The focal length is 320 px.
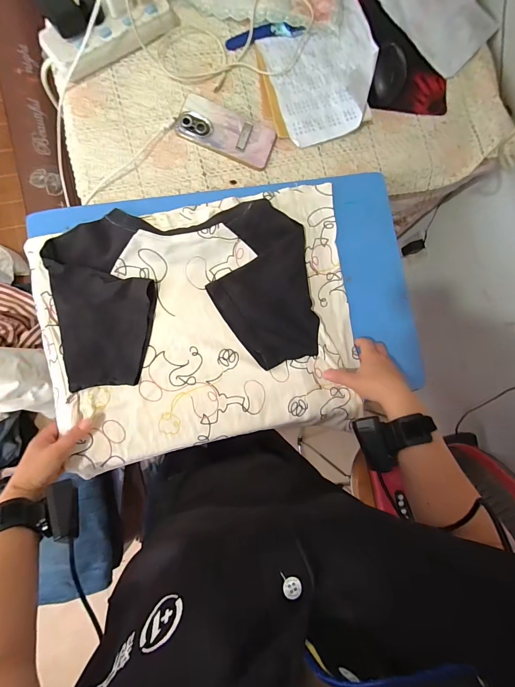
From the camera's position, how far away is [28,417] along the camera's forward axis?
805mm

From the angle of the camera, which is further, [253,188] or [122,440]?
[253,188]

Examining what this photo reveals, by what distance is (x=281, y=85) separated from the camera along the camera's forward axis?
568 mm

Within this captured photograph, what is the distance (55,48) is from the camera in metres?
0.494

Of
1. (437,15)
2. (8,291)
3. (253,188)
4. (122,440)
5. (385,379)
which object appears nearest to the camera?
(385,379)

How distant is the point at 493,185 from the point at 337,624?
0.879 metres

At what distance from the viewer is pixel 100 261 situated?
1.615ft

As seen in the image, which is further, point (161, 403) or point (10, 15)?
point (10, 15)

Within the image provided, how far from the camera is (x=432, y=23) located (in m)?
0.617

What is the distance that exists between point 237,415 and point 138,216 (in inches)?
13.79

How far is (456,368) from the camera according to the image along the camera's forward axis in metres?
0.937

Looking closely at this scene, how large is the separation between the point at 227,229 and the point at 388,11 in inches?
22.05

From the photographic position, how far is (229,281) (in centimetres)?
51.4

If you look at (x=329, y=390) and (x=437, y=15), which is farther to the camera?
(x=437, y=15)

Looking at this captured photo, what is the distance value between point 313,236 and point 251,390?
0.283 metres

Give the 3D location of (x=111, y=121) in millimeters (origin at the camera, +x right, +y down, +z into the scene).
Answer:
(-242, -368, 532)

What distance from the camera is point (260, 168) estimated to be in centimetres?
56.3

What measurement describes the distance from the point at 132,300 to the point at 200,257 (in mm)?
124

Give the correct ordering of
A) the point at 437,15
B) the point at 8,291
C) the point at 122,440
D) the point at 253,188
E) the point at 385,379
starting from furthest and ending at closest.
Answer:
1. the point at 8,291
2. the point at 437,15
3. the point at 253,188
4. the point at 122,440
5. the point at 385,379

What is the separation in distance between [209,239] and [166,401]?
265mm

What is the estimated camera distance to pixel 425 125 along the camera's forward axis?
24.69 inches

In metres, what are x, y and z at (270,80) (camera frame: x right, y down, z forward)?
(0.023, -0.464, 0.567)

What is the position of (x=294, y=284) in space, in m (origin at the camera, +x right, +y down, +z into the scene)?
(0.060, -0.096, 0.523)
